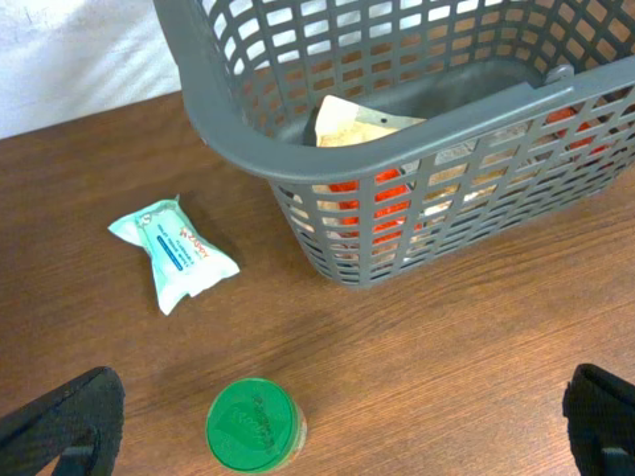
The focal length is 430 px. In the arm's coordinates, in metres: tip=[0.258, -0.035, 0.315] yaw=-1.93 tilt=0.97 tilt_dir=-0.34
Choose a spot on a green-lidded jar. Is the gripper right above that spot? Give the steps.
Green-lidded jar: at (254, 421)
Where the gripper would land: (366, 457)
Offset right in the picture ≈ -0.082 m
Offset up in the picture ≈ 0.019 m
Picture right, in the arm's axes = (cos(yaw), sin(yaw)) = (cos(-1.93), sin(-1.93)) = (-0.352, -0.936)
Picture up, in the arm's axes = (-sin(yaw), cos(yaw)) = (0.936, -0.352)
Move = offset right × picture right + offset up × picture up = -0.082 × (-0.352, -0.936) + 0.019 × (0.936, -0.352) = (0.047, 0.070) m
Goal = tip + move = (0.258, -0.035) + (0.047, 0.070) = (0.305, 0.035) m
Length of the move = √(0.047² + 0.070²) = 0.084 m
Lined up (within 0.02 m)? 0.084 ≥ 0.02, so no
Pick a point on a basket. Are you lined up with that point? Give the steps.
Basket: at (550, 85)
Where the gripper would land: (366, 457)
Offset right in the picture ≈ 0.090 m
Offset up in the picture ≈ 0.147 m
Picture right, in the arm's axes = (cos(yaw), sin(yaw)) = (cos(-1.93), sin(-1.93)) = (-0.352, -0.936)
Picture up, in the arm's axes = (-sin(yaw), cos(yaw)) = (0.936, -0.352)
Move = offset right × picture right + offset up × picture up = 0.090 × (-0.352, -0.936) + 0.147 × (0.936, -0.352) = (0.106, -0.136) m
Goal = tip + move = (0.258, -0.035) + (0.106, -0.136) = (0.364, -0.171) m
Length of the move = √(0.106² + (-0.136)²) = 0.172 m
Lined up (within 0.02 m)? 0.172 ≥ 0.02, so no
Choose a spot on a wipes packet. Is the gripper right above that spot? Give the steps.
Wipes packet: at (192, 265)
Where the gripper would land: (366, 457)
Offset right in the picture ≈ -0.178 m
Offset up in the picture ≈ 0.173 m
Picture right, in the arm's axes = (cos(yaw), sin(yaw)) = (cos(-1.93), sin(-1.93)) = (-0.352, -0.936)
Picture up, in the arm's axes = (-sin(yaw), cos(yaw)) = (0.936, -0.352)
Move = offset right × picture right + offset up × picture up = -0.178 × (-0.352, -0.936) + 0.173 × (0.936, -0.352) = (0.225, 0.106) m
Goal = tip + move = (0.258, -0.035) + (0.225, 0.106) = (0.483, 0.071) m
Length of the move = √(0.225² + 0.106²) = 0.249 m
Lined up (within 0.02 m)? 0.249 ≥ 0.02, so no
